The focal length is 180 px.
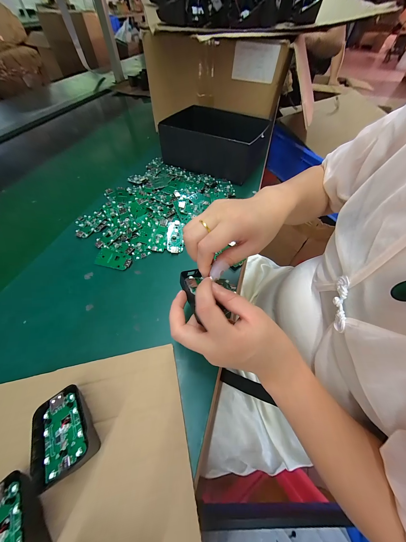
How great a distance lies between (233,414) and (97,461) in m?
0.22

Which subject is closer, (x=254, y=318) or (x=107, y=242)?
(x=254, y=318)

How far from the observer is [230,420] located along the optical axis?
0.31m

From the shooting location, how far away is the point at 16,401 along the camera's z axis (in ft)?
0.67

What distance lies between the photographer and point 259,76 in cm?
44.8

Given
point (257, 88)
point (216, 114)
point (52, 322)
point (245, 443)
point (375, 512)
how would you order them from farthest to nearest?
point (216, 114) > point (257, 88) > point (245, 443) > point (52, 322) > point (375, 512)

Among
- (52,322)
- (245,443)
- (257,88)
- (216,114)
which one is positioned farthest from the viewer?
(216,114)

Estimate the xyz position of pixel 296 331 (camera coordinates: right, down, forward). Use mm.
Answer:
(142, 92, 278)

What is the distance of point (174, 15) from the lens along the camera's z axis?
16.00 inches

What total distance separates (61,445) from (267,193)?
32.4cm

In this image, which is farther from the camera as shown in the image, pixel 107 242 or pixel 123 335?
pixel 107 242

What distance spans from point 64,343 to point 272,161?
2.638 feet

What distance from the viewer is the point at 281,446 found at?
11.76 inches

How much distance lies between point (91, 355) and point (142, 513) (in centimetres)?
15.5

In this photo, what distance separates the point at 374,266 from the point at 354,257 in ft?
0.09

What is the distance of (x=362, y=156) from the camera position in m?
0.23

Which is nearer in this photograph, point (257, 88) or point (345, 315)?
point (345, 315)

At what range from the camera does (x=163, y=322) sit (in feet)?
0.85

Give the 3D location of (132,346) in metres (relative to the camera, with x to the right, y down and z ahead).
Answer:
(-0.091, 0.098, 0.237)

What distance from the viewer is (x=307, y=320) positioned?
27.2cm

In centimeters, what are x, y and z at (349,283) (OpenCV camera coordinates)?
(16.4, 1.4, 20.5)

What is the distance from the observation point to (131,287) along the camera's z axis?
0.29 metres

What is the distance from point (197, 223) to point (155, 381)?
0.19 m
